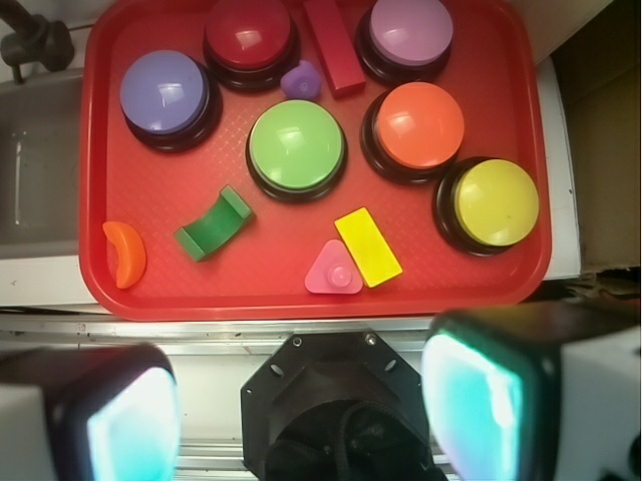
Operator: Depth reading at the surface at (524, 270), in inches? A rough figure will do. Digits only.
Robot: 12
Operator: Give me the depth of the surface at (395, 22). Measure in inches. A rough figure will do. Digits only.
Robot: 11
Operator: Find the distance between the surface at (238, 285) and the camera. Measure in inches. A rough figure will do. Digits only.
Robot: 12
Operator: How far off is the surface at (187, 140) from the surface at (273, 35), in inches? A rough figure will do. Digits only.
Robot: 5
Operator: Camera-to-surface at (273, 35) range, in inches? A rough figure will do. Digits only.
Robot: 11
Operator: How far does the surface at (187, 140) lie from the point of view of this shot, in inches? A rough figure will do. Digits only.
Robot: 12
